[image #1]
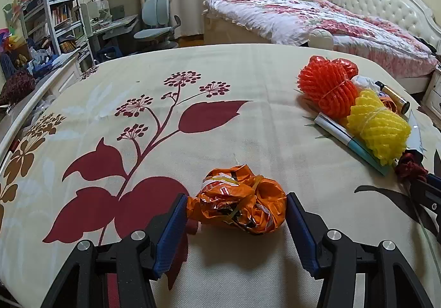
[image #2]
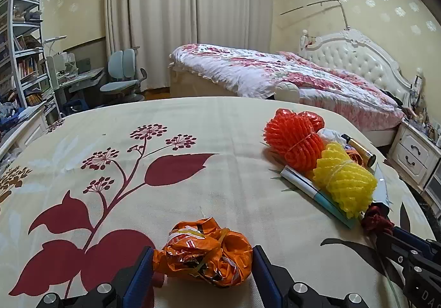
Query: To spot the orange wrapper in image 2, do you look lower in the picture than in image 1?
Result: Yes.
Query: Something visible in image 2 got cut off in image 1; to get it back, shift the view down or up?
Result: Up.
